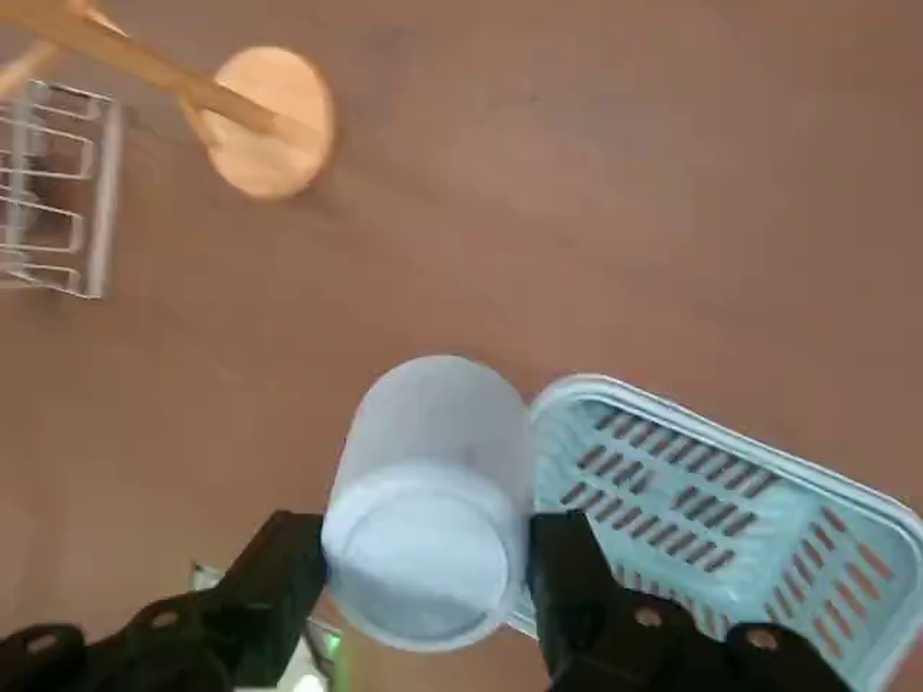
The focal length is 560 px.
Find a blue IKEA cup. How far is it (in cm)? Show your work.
Location: (427, 499)
Edges: (330, 495), (529, 510)
Size in pixels = √((529 - 330)² + (510 - 495)²) = 200 px
True size ≈ 4.6 cm
Depth = focal length · true size / size in pixels = 560 · 4.6 / 200 = 12.9 cm
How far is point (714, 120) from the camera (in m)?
0.47
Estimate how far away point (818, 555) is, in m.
0.45
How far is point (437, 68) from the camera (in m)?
0.53
